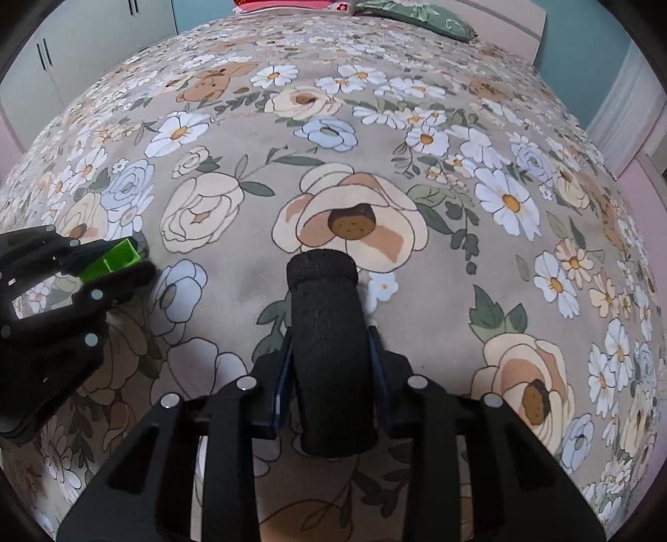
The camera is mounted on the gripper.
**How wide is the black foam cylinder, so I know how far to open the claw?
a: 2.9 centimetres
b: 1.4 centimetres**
a

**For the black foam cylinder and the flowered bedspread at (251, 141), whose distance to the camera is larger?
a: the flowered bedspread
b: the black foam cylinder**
a

